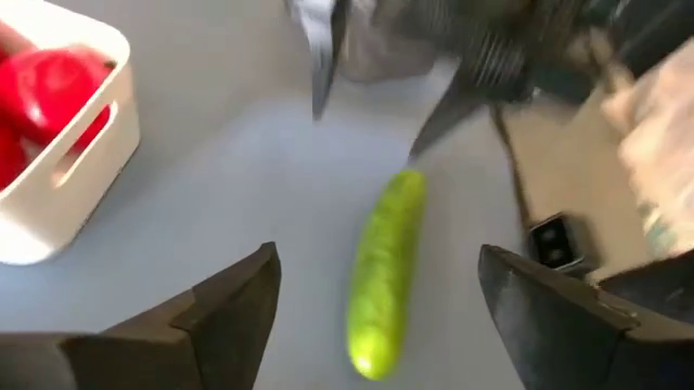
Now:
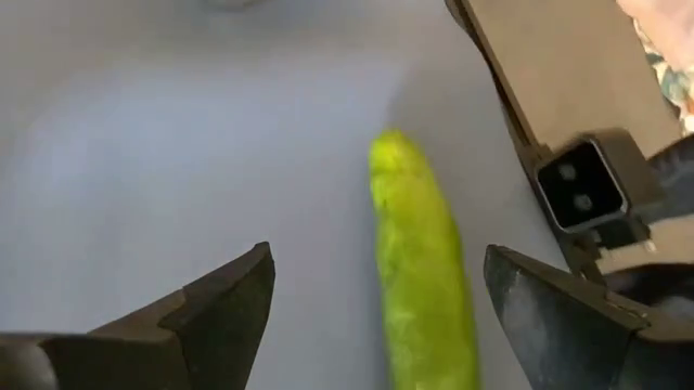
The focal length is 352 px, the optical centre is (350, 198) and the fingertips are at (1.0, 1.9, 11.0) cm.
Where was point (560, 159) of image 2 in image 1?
[543, 226]
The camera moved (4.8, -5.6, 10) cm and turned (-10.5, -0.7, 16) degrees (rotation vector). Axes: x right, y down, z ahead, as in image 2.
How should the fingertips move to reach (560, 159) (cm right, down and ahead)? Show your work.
Same point in image 1: (543, 226)
Lens distortion: small
Without the rotation = (543, 226) rotated by (10.5, 0.7, -16) degrees = (543, 106)
Shift in y = 106 − 159 = -53 px
Pixels from centre = 106 − 198 = -92 px
Depth = (focal length × move down − pixels from centre × move ahead) ÷ shift = (352 × (-5.6) − (-92) × 10) ÷ (-53) = (-1971.2 − (-920)) ÷ (-53) = -1051.2 ÷ (-53) = 19.8 cm
Right of the camera = (x − centre x) × depth ÷ focal length = (560 − 350) × 19.8 ÷ 352 = 11.8 cm
Down from the camera = (y − centre y) × depth ÷ focal length = (159 − 198) × 19.8 ÷ 352 = -2.2 cm
From the fingertips = (right, down, depth) − fingertips = (11.8, -2.2, 19.8) − (1.0, 1.9, 11.0) = (10.8, -4.1, 8.8) cm
Between the fingers? no
